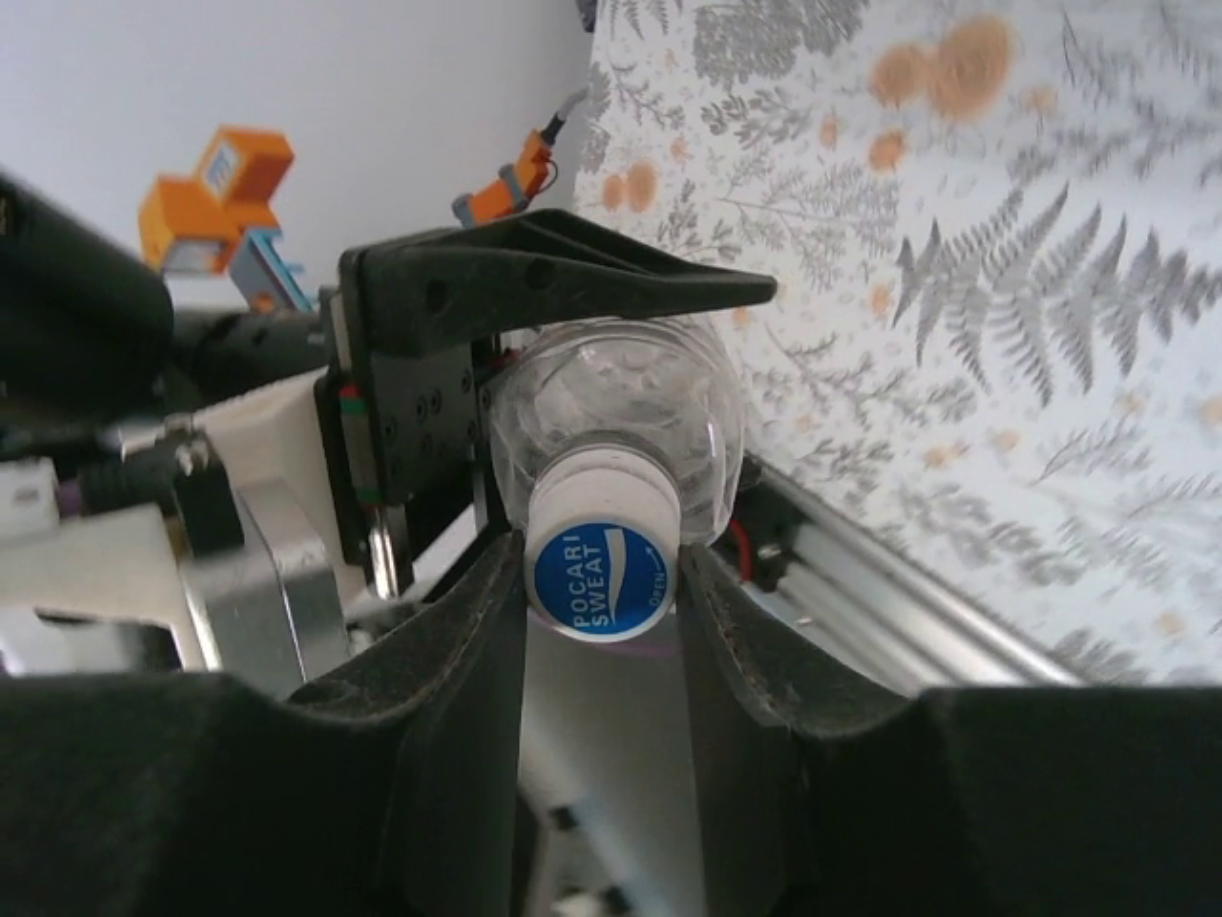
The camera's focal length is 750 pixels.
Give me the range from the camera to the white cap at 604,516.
5.3 inches
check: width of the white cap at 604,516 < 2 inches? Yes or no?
yes
